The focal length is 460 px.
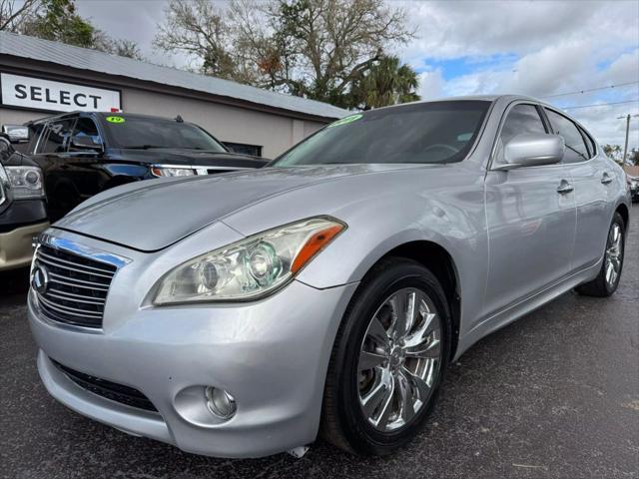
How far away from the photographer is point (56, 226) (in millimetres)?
1957

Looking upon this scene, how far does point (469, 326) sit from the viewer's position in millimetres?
2143

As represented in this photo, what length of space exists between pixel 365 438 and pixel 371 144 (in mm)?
1689

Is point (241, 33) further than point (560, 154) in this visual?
Yes

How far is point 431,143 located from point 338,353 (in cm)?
149

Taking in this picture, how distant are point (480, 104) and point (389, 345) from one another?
163 centimetres

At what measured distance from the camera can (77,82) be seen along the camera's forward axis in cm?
927

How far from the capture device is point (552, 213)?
266 cm

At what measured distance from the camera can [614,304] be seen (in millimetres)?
3900

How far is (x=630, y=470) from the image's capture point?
1.76 metres

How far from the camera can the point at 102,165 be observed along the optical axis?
4.70 meters

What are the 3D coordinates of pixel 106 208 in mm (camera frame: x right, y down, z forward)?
(-910, -134, 1982)

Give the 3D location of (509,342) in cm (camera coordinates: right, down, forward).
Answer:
(123, 67, 300)

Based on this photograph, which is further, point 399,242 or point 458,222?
point 458,222

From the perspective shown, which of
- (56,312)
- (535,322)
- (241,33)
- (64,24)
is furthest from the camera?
(241,33)

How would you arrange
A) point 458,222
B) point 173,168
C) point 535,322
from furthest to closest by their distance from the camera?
point 173,168
point 535,322
point 458,222

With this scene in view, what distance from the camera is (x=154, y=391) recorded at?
1401mm

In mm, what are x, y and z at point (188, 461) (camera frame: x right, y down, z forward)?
(-498, 843, 1761)

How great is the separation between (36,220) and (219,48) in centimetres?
2944

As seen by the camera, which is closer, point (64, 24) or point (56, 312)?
point (56, 312)

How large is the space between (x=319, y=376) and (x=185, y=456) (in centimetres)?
74

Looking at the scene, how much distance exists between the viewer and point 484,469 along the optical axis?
175 centimetres

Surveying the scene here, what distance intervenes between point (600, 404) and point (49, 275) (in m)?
2.53
